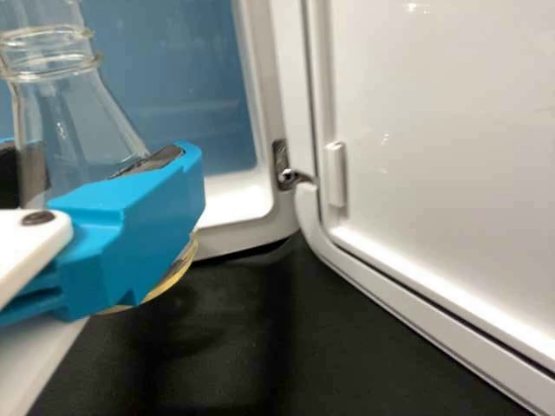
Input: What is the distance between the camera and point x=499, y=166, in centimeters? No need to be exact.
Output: ~12 cm
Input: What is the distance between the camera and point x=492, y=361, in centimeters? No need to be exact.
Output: ~14 cm
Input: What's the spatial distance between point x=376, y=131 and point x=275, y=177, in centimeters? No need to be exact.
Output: ~9 cm
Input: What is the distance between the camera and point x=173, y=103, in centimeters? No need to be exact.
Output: ~29 cm
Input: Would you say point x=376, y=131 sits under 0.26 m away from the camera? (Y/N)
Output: Y
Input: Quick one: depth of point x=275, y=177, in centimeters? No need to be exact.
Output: ~24 cm
